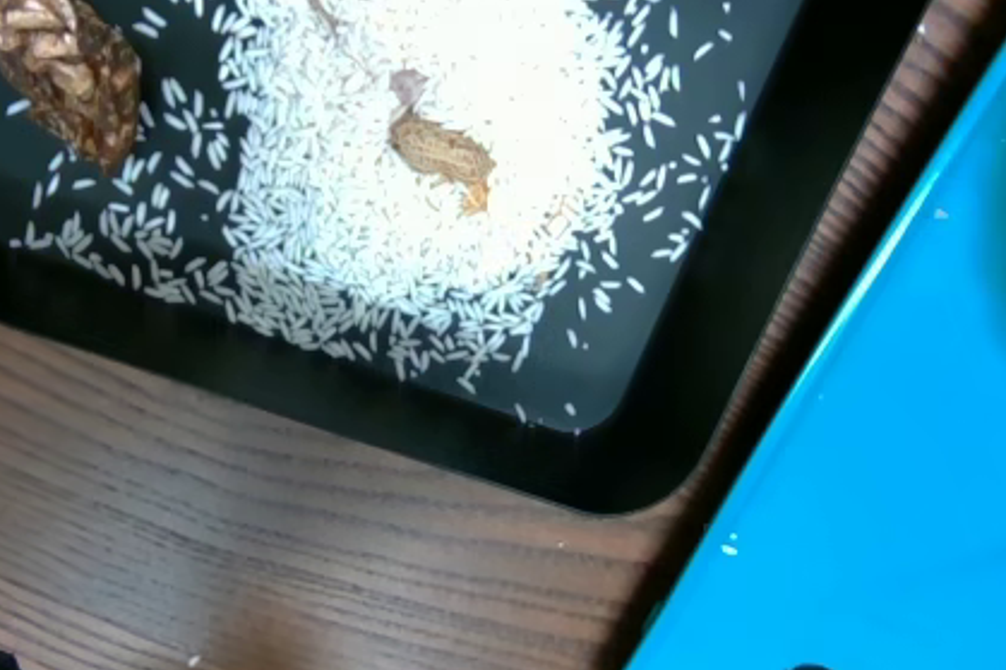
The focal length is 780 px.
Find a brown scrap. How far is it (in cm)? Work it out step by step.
Position in the image: (440, 152)
Opposite edges: (402, 118), (489, 193)
Apparent size = sqrt((489 - 402)^2 + (193 - 118)^2) = 115 px
Physical size: about 3.1 cm
Distance = focal length * physical size / apparent size = 780 * 3.1 / 115 = 21.0 cm
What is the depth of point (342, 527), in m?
0.252
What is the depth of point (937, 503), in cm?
25.4
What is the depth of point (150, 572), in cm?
25.5
